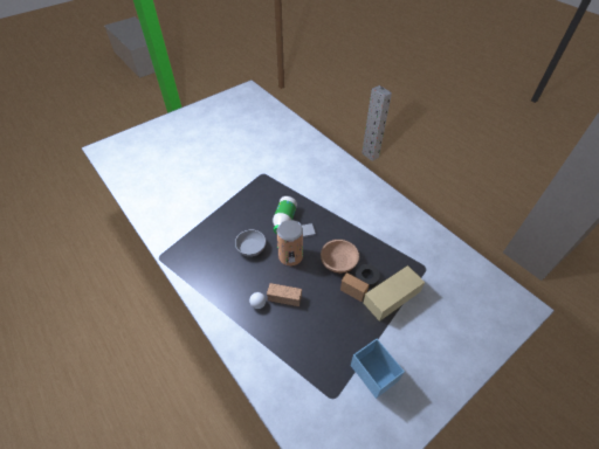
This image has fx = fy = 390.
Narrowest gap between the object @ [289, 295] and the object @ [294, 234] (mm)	80
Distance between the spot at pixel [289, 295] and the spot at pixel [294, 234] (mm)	151
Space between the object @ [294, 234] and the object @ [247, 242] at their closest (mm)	40
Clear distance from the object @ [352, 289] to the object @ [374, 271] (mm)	14
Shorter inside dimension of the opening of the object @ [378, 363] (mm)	63
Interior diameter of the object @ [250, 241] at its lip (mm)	81
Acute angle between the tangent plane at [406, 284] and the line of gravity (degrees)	89
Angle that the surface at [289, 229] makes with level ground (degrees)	0
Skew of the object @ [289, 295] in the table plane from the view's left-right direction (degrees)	12
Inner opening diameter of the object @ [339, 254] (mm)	94
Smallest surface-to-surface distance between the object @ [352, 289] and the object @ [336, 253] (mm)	18
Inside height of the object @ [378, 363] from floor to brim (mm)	61
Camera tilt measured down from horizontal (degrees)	51
